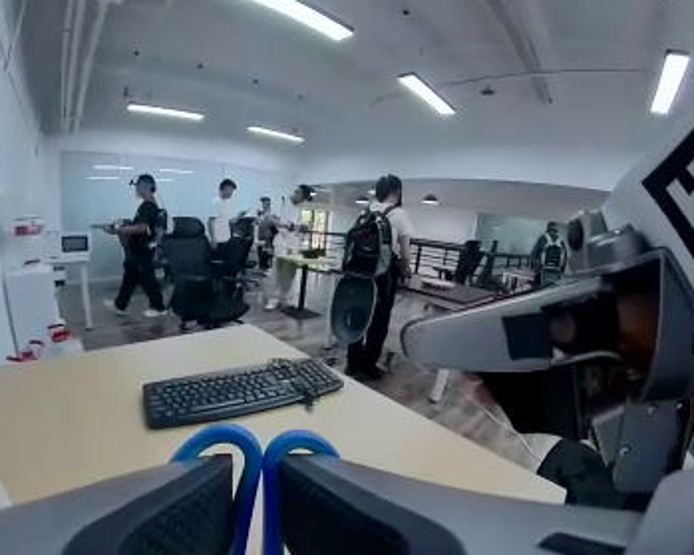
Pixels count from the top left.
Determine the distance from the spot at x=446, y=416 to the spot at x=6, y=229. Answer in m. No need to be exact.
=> Roughly 2.91 m.
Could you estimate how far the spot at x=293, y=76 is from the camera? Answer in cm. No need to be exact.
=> The camera is 448 cm from the spot at x=293, y=76.
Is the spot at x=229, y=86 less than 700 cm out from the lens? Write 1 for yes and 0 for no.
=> 1
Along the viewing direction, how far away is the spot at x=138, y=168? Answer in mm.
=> Somewhere near 4108 mm.
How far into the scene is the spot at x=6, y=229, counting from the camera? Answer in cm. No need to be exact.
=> About 95 cm from the camera.
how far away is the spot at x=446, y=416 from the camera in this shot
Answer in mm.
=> About 1942 mm from the camera.
